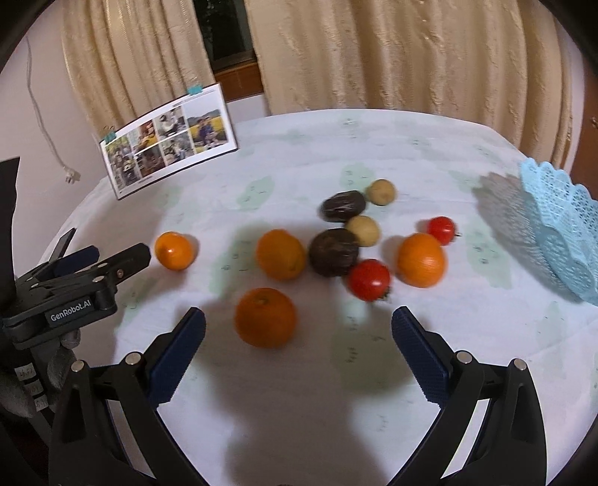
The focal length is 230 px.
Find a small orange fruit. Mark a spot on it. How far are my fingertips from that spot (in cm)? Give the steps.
Where the fingertips would meet: at (298, 308), depth: about 12.9 cm
Small orange fruit: at (264, 314), depth: about 12.6 cm
Ahead = object depth - fingertip depth = 12.6 - 12.9 = -0.3 cm
Right of the fingertips: about -1.9 cm
Down from the fingertips: about 0.3 cm
Total distance = sqrt(ahead^2 + right^2 + down^2) = sqrt((-0.3)^2 + (-1.9)^2 + 0.3^2) = 1.9 cm
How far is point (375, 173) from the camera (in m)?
0.262
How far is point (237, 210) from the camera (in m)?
0.255
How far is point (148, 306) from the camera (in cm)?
17.8
